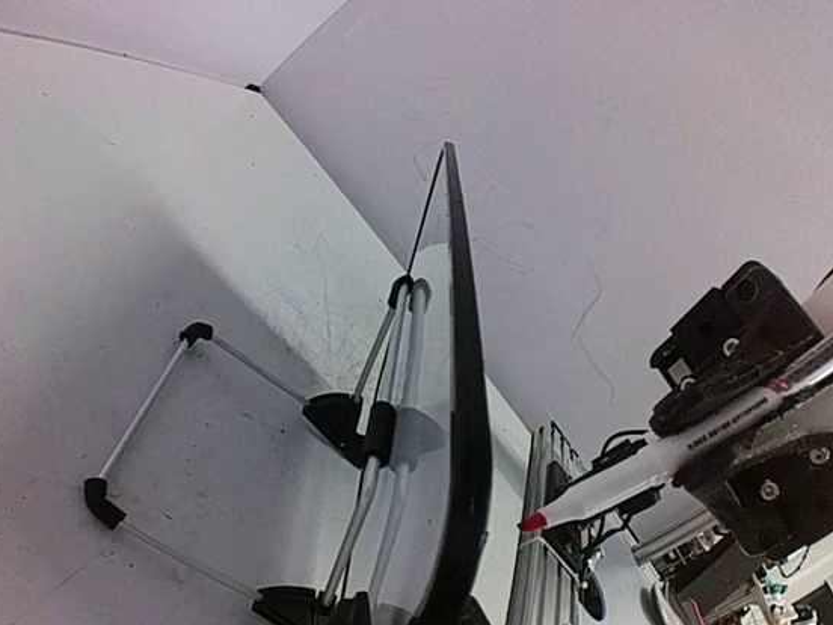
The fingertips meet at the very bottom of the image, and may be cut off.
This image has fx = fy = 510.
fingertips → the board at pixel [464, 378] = 0.048 meters.
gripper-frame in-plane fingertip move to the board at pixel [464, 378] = Right by 0.009 meters, up by 0.043 meters.
